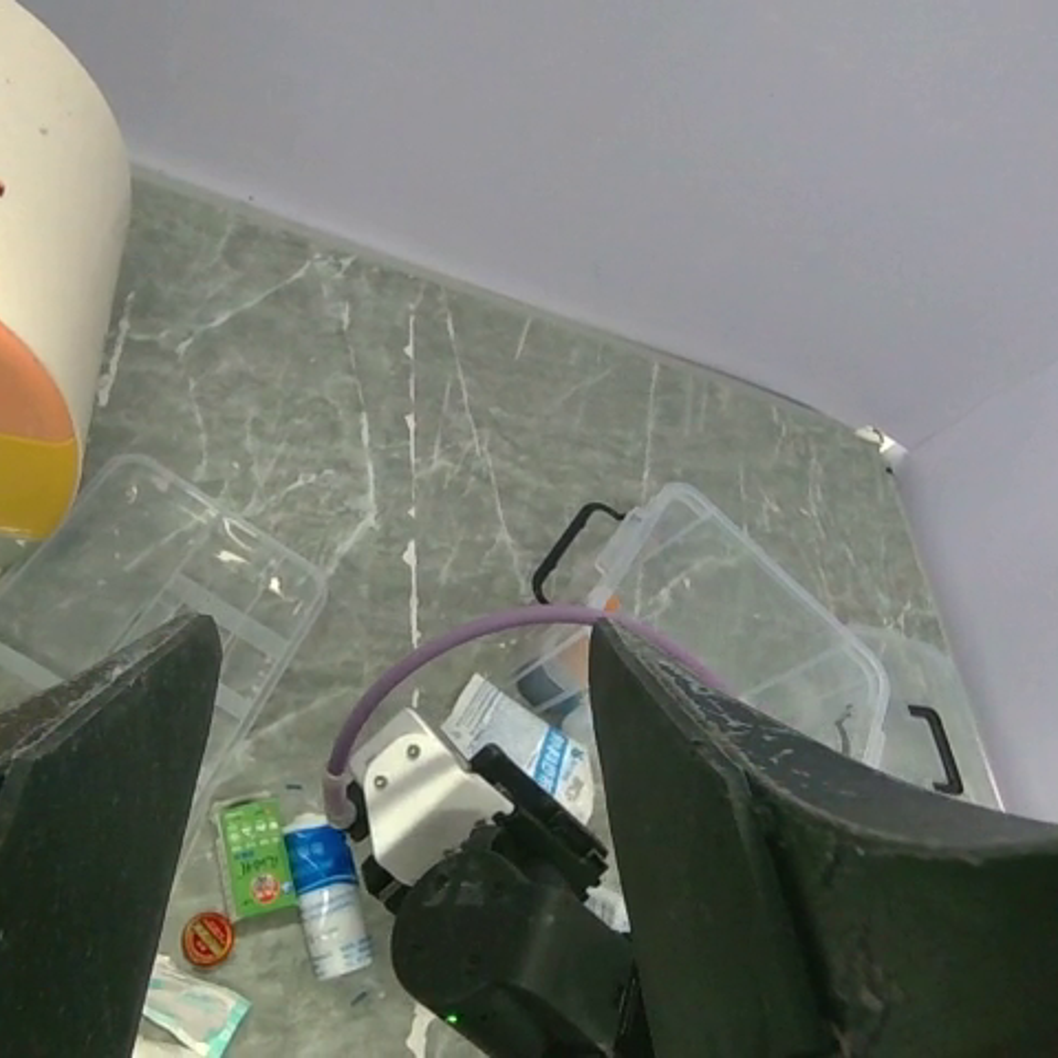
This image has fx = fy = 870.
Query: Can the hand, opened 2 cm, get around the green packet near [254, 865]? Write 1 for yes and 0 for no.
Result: 0
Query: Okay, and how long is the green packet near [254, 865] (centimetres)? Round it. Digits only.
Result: 6
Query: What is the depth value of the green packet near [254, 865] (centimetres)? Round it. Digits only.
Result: 45
